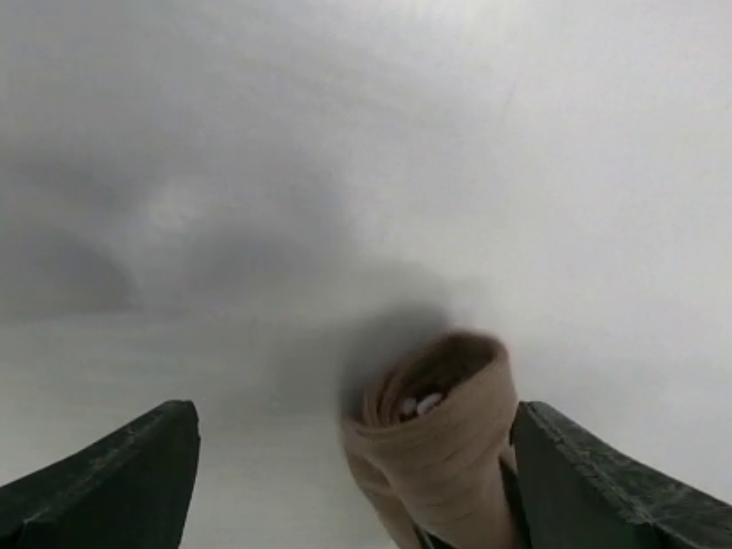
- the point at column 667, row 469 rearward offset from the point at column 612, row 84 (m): 0.142
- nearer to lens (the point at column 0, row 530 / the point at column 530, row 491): point at column 0, row 530
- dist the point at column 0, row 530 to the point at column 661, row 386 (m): 0.272
